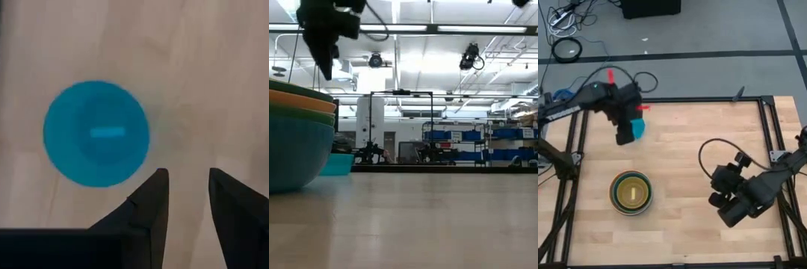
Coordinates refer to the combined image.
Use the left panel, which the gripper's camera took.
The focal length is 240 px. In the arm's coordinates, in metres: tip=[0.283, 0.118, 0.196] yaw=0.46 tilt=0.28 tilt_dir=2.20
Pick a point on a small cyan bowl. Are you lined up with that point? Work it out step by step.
Small cyan bowl: pixel (96, 134)
Spot straight below the gripper: (186, 140)
Offset right in the image ≈ -0.114 m
Offset up in the image ≈ 0.009 m
Image right, in the arm's axes = (cos(yaw), sin(yaw)) = (cos(0.46), sin(0.46)) = (0.896, 0.444)
Image up, in the arm's axes = (-sin(yaw), cos(yaw)) = (-0.444, 0.896)
Move = offset right × image right + offset up × image up = -0.114 × (0.896, 0.444) + 0.009 × (-0.444, 0.896) = (-0.106, -0.043) m
New position = tip + move = (0.283, 0.118) + (-0.106, -0.043) = (0.177, 0.075) m
Length of the move = √((-0.106)² + (-0.043)²) = 0.114 m
Lined up (within 0.02 m)? 0.114 ≥ 0.02, so no
